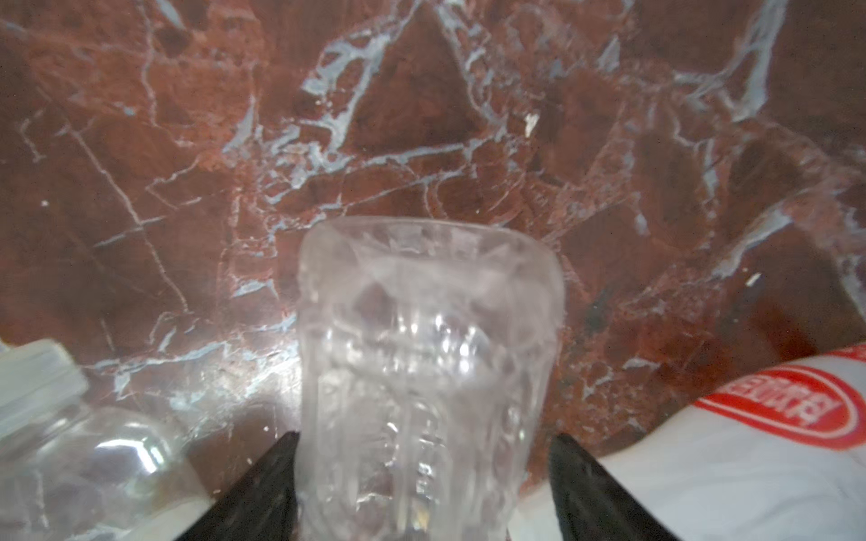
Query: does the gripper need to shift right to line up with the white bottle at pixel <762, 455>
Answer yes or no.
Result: Yes.
